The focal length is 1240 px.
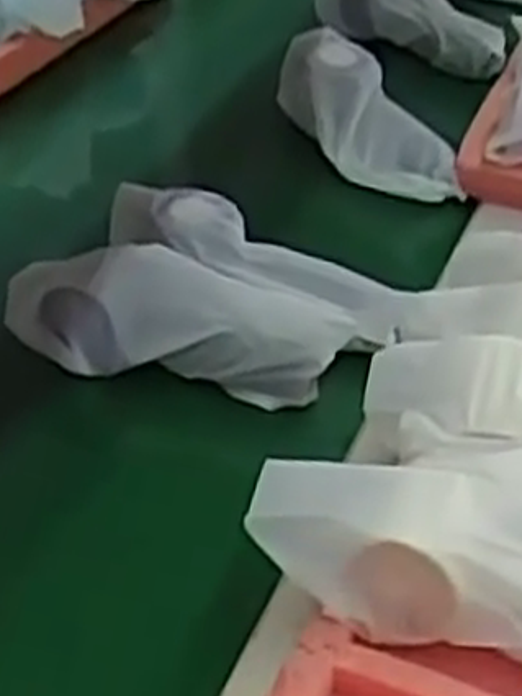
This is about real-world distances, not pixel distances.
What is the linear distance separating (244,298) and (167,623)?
181mm

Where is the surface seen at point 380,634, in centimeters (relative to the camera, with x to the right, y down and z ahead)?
(5.0, 11.9, 50.5)

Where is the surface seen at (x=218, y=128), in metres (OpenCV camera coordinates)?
(-0.035, -0.180, 1.051)

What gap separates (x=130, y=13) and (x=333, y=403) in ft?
1.84

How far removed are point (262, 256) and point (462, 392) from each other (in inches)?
7.90

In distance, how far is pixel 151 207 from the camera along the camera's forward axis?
752 mm

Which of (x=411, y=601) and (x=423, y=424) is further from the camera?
(x=423, y=424)

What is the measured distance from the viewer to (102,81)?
1.18 meters

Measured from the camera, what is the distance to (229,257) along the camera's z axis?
71.8 cm

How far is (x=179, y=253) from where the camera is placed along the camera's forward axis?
701 mm

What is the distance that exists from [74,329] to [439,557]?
0.29 m

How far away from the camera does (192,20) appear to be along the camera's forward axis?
4.435ft

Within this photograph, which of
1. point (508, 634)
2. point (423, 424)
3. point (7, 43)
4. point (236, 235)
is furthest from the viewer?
point (7, 43)

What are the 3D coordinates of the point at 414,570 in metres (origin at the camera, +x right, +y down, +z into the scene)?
(0.062, 0.089, 0.488)

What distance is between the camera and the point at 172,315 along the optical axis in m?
0.68

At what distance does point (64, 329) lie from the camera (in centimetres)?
69.2

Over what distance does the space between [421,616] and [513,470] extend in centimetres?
8.3

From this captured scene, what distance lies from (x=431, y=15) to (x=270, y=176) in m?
0.21

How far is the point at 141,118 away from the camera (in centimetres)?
129.5

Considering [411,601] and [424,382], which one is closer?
[411,601]

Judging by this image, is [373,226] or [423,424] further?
[373,226]

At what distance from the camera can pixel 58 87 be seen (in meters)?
1.11

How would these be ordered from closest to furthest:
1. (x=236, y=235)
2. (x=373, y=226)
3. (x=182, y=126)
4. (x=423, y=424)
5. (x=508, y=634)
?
1. (x=508, y=634)
2. (x=423, y=424)
3. (x=236, y=235)
4. (x=373, y=226)
5. (x=182, y=126)
